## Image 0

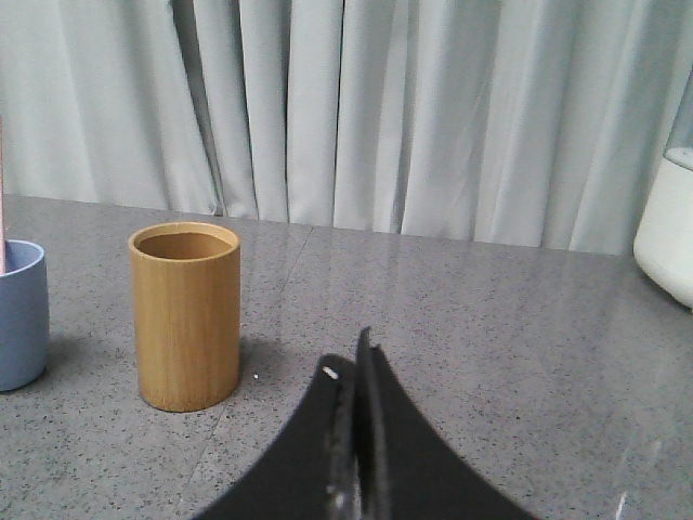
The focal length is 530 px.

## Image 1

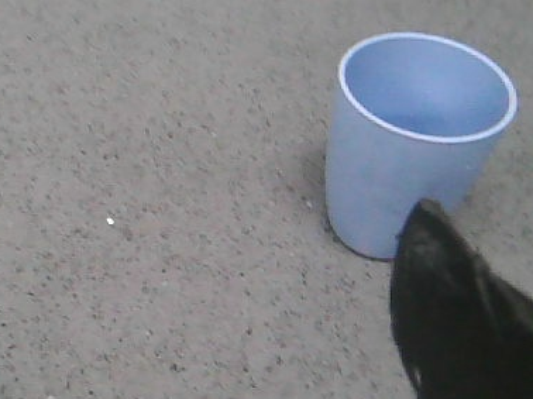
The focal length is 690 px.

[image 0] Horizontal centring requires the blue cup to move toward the right.
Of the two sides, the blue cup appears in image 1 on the right.
